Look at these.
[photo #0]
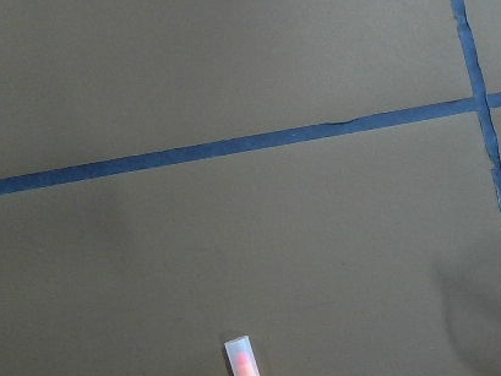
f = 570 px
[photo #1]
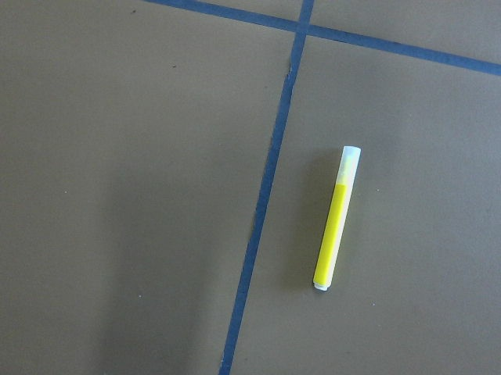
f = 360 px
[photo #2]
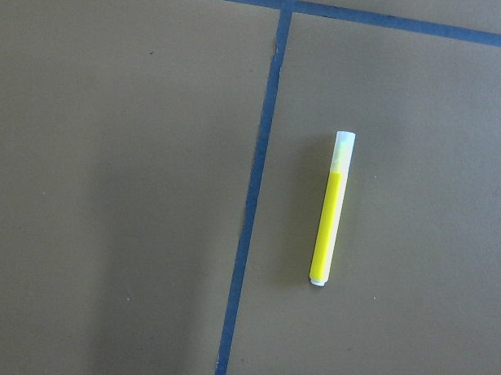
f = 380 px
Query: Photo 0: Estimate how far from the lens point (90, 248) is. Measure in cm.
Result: The camera is 37.6 centimetres from point (90, 248).
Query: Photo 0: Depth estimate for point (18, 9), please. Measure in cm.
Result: 39.4 centimetres.
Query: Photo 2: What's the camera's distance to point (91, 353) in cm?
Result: Around 34.2 centimetres.
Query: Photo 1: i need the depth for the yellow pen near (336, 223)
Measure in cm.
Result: It's roughly 32.7 centimetres from the lens.
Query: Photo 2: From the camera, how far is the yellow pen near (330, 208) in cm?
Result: The camera is 31.9 centimetres from the yellow pen near (330, 208).
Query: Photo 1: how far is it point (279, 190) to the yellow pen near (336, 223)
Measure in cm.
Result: Roughly 5.9 centimetres in a straight line.
